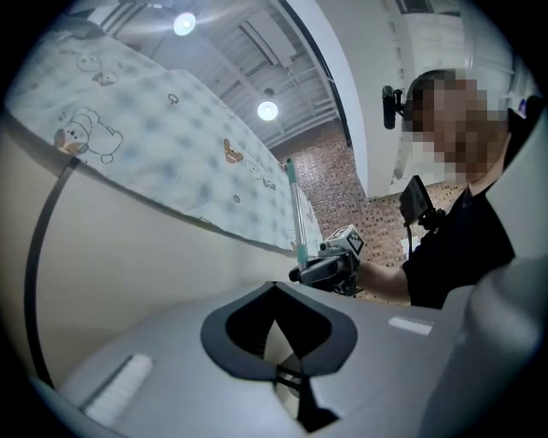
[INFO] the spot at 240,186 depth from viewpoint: 328 mm.
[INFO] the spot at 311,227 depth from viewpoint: 717 mm.
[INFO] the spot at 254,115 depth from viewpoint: 3348 mm.
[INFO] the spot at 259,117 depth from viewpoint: 3400 mm.
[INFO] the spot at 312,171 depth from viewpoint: 2861 mm.
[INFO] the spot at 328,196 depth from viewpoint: 2438 mm.
